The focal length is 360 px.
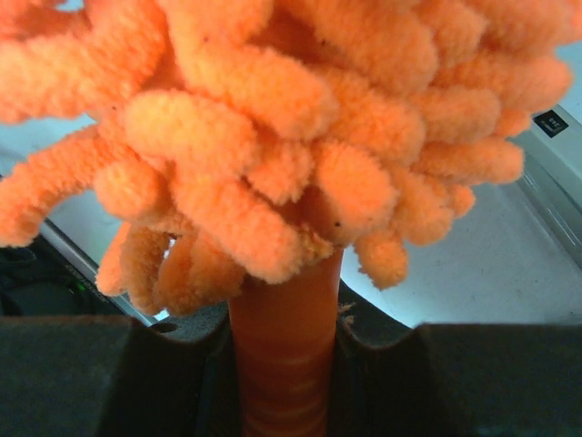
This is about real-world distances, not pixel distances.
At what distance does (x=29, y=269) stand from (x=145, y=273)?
261mm

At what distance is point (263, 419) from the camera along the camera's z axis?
0.290 feet

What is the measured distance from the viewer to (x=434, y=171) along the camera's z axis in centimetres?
6.6

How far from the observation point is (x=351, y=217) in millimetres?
58

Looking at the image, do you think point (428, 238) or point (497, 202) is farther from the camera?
point (497, 202)

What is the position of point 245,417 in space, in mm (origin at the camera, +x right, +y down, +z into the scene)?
(-11, 49, 91)

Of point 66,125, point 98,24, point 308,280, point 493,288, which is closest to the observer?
point 98,24

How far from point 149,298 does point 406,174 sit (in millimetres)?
57

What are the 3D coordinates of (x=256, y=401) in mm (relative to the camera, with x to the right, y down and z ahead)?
(-8, 43, 87)

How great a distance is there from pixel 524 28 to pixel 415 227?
35mm

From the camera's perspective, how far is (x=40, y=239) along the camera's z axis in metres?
0.286

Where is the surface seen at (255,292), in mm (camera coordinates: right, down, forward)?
(-7, 14, 74)

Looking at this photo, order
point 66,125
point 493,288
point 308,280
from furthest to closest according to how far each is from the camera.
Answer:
point 66,125 → point 493,288 → point 308,280

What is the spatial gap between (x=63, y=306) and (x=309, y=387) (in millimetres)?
240

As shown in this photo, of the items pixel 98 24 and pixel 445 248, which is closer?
pixel 98 24

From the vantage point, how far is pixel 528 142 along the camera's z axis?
0.730 ft

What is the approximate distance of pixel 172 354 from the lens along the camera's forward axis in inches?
1.82

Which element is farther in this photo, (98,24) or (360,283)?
(360,283)

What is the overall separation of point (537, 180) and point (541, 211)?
28mm

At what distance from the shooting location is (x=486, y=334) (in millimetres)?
34

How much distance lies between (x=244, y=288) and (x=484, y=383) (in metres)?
0.050

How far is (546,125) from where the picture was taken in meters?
0.216

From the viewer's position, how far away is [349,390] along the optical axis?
0.067 meters
